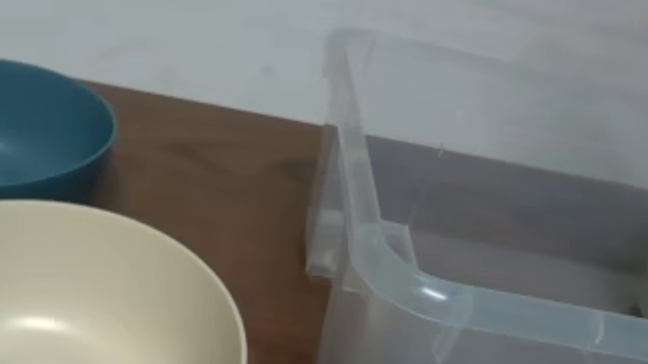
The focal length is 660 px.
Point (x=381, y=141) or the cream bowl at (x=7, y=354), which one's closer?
The cream bowl at (x=7, y=354).
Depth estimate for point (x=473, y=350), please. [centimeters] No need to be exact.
21 centimeters.
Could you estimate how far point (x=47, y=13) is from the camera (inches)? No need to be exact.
23 inches.
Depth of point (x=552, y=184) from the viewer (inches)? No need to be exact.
19 inches.
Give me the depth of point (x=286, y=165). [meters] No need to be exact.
0.55 meters.
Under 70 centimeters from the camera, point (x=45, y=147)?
Yes.
